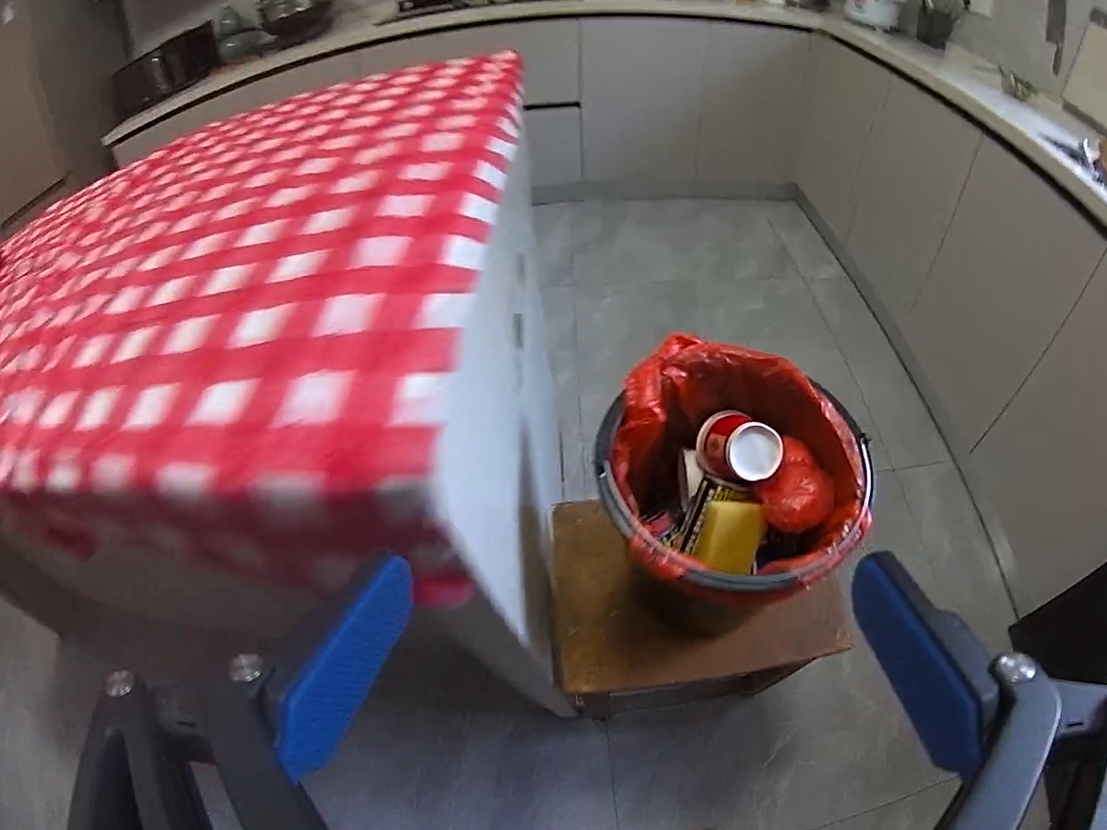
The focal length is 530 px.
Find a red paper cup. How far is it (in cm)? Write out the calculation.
Pixel: (735, 448)
Edges: (729, 480), (750, 417)
Size in the image = √((750 − 729)² + (480 − 417)²) = 66 px
True size ≈ 6.0 cm
Depth = focal length × true size ÷ size in the image = 530 × 6.0 ÷ 66 = 48.2 cm
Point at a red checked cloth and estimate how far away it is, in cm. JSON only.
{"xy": [204, 363], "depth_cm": 22.3}
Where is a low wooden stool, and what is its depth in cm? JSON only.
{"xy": [620, 658], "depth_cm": 55.1}
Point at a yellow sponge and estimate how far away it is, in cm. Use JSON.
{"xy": [735, 526], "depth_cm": 46.5}
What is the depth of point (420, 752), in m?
0.790
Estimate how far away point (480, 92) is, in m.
0.487
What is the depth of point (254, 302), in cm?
25.5
